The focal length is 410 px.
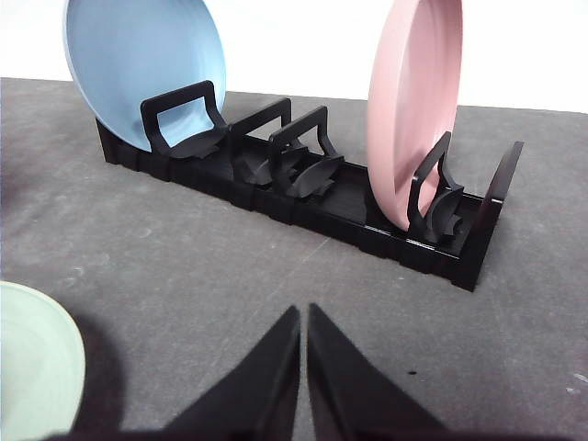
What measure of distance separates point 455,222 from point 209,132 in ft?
0.964

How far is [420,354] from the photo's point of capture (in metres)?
0.262

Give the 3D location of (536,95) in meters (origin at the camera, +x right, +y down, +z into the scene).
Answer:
(0.374, -0.199, 0.668)

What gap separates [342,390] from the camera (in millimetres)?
79

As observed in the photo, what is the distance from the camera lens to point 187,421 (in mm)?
69

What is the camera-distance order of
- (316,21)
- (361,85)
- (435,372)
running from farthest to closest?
(361,85) > (316,21) > (435,372)

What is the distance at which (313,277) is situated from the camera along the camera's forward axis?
1.046 ft

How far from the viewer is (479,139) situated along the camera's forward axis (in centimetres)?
56.9

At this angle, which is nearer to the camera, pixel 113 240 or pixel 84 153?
pixel 113 240

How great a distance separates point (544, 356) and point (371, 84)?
204 mm

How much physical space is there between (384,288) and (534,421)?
0.121 meters

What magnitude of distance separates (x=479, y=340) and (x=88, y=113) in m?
0.578

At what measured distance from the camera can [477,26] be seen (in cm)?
62.0

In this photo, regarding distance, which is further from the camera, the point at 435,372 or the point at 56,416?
the point at 435,372

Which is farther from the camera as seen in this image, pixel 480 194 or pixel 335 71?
pixel 335 71

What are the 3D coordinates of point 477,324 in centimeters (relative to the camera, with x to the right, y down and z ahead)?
(12.0, 7.2, 28.5)

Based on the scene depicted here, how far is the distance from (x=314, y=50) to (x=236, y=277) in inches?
18.64

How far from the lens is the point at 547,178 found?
18.77 inches

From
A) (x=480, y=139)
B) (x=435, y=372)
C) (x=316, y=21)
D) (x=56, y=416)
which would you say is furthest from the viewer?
(x=316, y=21)

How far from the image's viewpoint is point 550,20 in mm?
605

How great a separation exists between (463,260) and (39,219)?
0.359m

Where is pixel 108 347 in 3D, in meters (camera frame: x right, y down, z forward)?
(-0.119, 0.079, 0.258)

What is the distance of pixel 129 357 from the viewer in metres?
0.252
